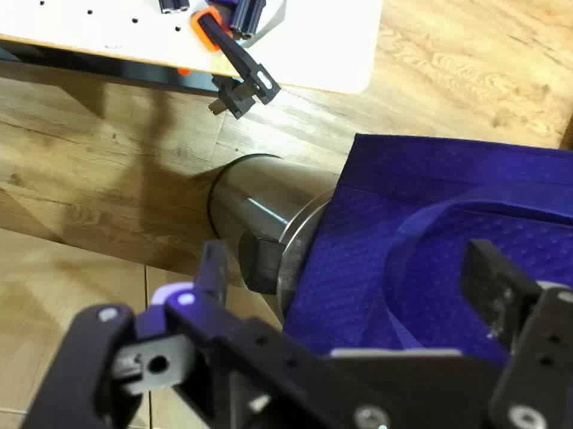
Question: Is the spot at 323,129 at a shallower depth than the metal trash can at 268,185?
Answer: No

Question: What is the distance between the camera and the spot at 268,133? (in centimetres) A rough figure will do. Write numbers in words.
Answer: One hundred twenty-four centimetres

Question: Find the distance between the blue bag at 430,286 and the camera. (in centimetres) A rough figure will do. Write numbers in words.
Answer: Forty-five centimetres

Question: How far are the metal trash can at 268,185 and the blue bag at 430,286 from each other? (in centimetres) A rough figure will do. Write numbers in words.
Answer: Forty-six centimetres

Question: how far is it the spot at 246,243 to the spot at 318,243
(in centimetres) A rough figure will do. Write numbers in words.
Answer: Thirteen centimetres

